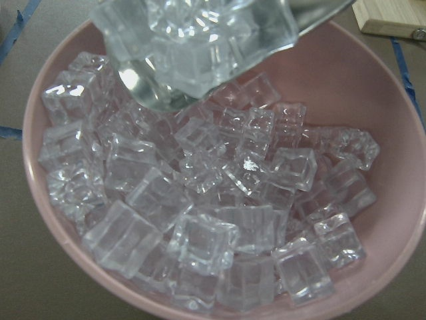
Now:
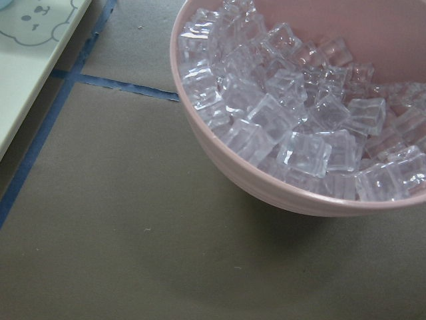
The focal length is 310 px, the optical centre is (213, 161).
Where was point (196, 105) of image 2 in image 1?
[54, 190]
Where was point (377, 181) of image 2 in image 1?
[297, 268]
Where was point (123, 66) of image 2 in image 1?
[21, 109]
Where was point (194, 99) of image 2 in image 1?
[53, 181]
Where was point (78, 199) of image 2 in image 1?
out of view
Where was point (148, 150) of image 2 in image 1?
hidden
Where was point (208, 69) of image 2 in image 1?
[79, 136]
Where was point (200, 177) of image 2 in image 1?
hidden
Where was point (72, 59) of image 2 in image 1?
out of view
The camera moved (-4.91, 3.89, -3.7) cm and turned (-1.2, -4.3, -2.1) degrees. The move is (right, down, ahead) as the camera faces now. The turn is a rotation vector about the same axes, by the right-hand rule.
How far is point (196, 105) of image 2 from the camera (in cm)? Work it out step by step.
Match in image 1: (54, 190)
Lens distortion: small
Corrected for the turn = (54, 190) rotated by (1.2, 4.3, 2.1) degrees = (82, 177)
Disparity in x = 82 - 196 = -114 px
Pixels from centre = 82 - 213 = -131 px
Depth = (focal length × move right - pixels from centre × move ahead) / disparity = (310 × (-4.91) - (-131) × (-3.7)) / (-114) = (-1522.1 - 484.7) / (-114) = -2006.8 / (-114) = 17.6 cm
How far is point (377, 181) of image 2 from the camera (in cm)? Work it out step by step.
Match in image 1: (297, 268)
Lens distortion: small
Corrected for the turn = (297, 268) rotated by (1.2, 4.3, 2.1) degrees = (318, 267)
Disparity in y = 267 - 181 = 86 px
Pixels from centre = 267 - 161 = 106 px
Depth = (focal length × move down - pixels from centre × move ahead) / disparity = (310 × 3.89 - 106 × (-3.7)) / 86 = (1205.9 - (-392.2)) / 86 = 1598.1 / 86 = 18.6 cm
